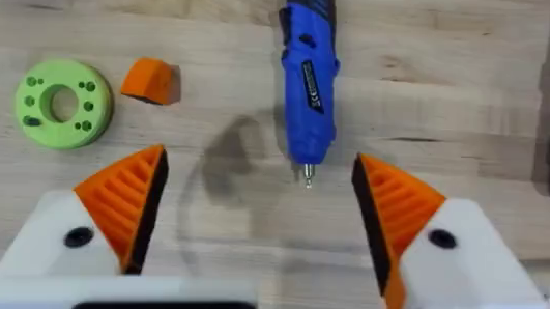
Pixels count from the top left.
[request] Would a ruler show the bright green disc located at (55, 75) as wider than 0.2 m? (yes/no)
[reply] No.
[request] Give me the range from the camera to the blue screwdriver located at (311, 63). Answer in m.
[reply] 0.348
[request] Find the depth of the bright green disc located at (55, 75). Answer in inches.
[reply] 14.5
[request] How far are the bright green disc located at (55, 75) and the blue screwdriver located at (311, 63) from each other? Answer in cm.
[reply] 24.6
